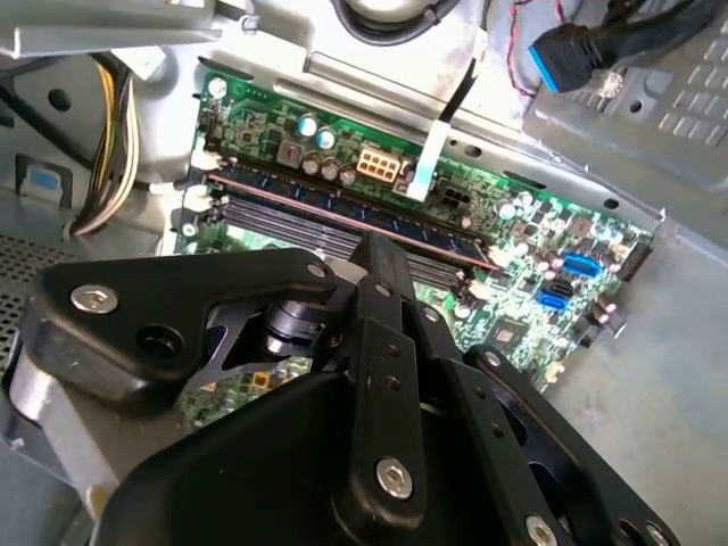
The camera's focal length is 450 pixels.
Does the camera see the spot at pixel 543,340 from a shorter distance than the spot at pixel 408,374? True or false?
false
How far away from the viewer does the spot at pixel 199,211 sit?
around 214 millimeters
Okay, the spot at pixel 388,413 versus the spot at pixel 398,109: which one's closer to the camera?
the spot at pixel 388,413
I'm trying to figure out if the spot at pixel 495,470 or the spot at pixel 24,193 is closer to the camera. Which?
the spot at pixel 495,470
Kindly provide the distance between the spot at pixel 408,374 and the spot at pixel 398,109.
around 164 millimeters
What's the as-the-crow-flies distance from the spot at pixel 199,211 to the spot at pixel 24,193?
around 100 millimeters
